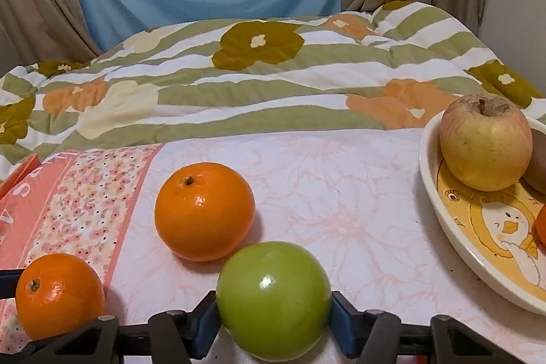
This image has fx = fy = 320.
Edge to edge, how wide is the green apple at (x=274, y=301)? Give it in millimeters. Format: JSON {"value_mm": 45}
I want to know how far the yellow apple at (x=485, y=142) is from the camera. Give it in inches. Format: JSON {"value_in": 6.1}
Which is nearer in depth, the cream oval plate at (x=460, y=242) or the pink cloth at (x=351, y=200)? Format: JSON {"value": "cream oval plate"}
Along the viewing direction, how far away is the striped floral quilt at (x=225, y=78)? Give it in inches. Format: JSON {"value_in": 27.1}
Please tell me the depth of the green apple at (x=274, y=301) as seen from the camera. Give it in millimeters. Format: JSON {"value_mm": 108}
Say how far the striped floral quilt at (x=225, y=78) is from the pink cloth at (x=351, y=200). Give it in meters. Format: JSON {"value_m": 0.608}
